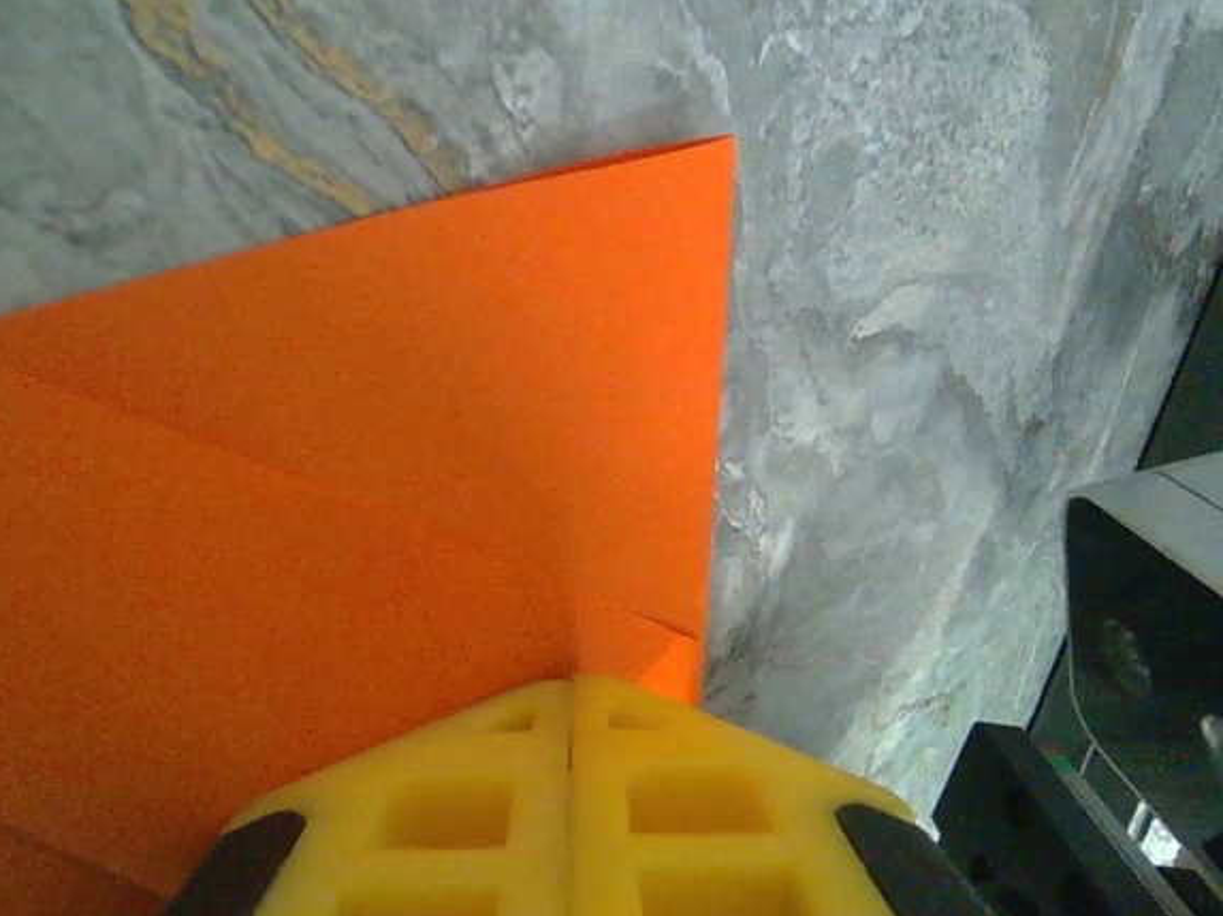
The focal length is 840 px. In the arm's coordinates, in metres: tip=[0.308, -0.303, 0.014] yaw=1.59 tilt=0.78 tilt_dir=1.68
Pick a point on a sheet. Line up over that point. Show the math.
Sheet: at (370, 449)
Going straight down, the gripper lands at: (555, 717)
Offset right in the picture ≈ -0.021 m
Offset up in the picture ≈ 0.040 m
Picture right, in the arm's axes = (cos(yaw), sin(yaw)) = (cos(1.59), sin(1.59)) = (-0.019, 1.000)
Picture up, in the arm's axes = (-sin(yaw), cos(yaw)) = (-1.000, -0.019)
Move = offset right × picture right + offset up × picture up = -0.021 × (-0.019, 1.000) + 0.040 × (-1.000, -0.019) = (-0.040, -0.022) m
Target = tip + move = (0.308, -0.303) + (-0.040, -0.022) = (0.268, -0.325) m
Length of the move = √((-0.040)² + (-0.022)²) = 0.046 m
Lined up already (within 0.02 m)? 0.046 ≥ 0.02, so no
